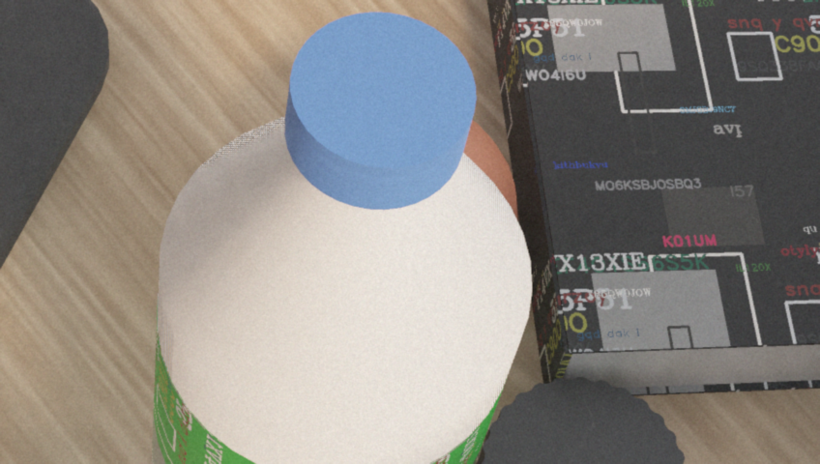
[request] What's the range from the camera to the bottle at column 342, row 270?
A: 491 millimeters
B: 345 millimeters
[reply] B: 345 millimeters
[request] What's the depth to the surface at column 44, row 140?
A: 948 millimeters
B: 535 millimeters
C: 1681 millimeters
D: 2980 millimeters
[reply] B: 535 millimeters
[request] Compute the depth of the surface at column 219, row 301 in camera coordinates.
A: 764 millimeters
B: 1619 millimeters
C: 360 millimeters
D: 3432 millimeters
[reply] C: 360 millimeters
